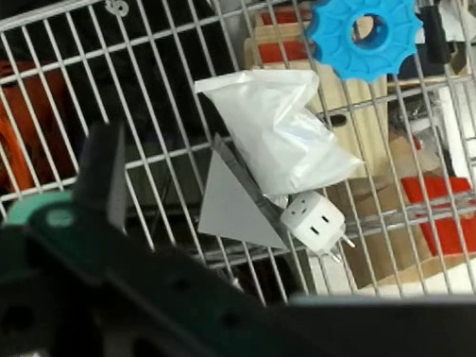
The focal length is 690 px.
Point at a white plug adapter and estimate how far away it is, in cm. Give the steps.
Pixel: (314, 220)
Edges: (291, 200), (337, 243)
Span in the image = √((337 − 291)² + (243 − 200)²) = 63 px
True span ≈ 5.3 cm
Depth = focal length × true span / span in the image = 690 × 5.3 / 63 = 58.0 cm
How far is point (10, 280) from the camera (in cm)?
10.9
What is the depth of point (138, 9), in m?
0.602
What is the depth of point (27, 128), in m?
0.801
